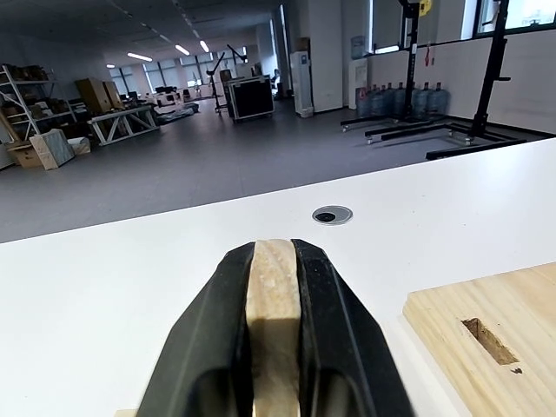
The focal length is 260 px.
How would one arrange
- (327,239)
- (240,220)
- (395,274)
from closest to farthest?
(395,274), (327,239), (240,220)

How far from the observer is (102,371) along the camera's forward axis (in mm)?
225

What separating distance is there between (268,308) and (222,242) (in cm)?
31.9

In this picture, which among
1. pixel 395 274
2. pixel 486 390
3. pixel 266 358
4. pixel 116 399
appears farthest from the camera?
pixel 395 274

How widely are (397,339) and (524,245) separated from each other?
19.1cm

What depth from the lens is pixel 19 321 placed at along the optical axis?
293mm

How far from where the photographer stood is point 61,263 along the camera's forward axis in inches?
15.40

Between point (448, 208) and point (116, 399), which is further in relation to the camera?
point (448, 208)

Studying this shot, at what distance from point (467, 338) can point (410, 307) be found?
1.64 inches

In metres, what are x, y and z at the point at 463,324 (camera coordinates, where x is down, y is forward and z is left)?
(0.067, 0.182, -0.128)

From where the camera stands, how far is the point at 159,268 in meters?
0.34

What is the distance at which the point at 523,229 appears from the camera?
0.30 m

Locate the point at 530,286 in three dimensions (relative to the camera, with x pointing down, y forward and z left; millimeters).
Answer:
(44, 200, -192)

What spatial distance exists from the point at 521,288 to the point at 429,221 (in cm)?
15.1

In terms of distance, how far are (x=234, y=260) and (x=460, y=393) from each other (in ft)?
0.57

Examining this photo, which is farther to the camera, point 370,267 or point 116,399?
point 370,267

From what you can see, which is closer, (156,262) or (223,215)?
(156,262)

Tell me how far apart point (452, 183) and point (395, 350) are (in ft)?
1.07

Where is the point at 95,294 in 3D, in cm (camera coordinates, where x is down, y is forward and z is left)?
(8.0, 31.5, 21.8)

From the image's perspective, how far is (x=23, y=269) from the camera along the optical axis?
390 mm

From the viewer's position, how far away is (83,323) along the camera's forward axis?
27.7cm

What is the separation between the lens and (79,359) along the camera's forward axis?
0.785 feet

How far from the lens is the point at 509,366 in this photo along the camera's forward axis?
155 mm
